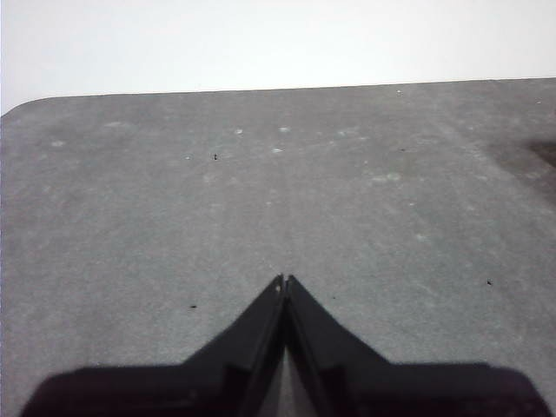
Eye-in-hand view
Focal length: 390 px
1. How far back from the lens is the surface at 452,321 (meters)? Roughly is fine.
0.26m
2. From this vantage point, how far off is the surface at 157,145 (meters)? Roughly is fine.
0.50m
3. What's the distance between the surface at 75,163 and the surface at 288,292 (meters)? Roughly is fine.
0.43m
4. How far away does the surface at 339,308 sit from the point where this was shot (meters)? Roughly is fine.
0.27m
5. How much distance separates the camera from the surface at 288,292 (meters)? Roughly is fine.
0.12m
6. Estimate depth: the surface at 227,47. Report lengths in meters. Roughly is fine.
0.66m
